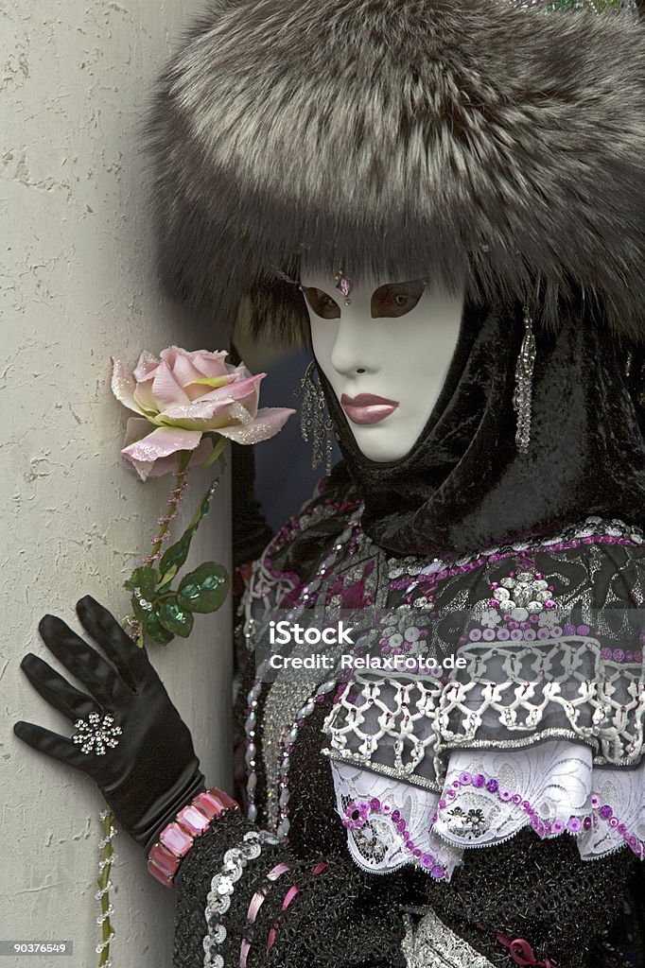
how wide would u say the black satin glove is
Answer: 0.10 m
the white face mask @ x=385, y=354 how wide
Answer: 0.14 m
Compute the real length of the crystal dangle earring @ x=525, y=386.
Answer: 0.11 m
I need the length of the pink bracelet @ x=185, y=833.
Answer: 0.09 m
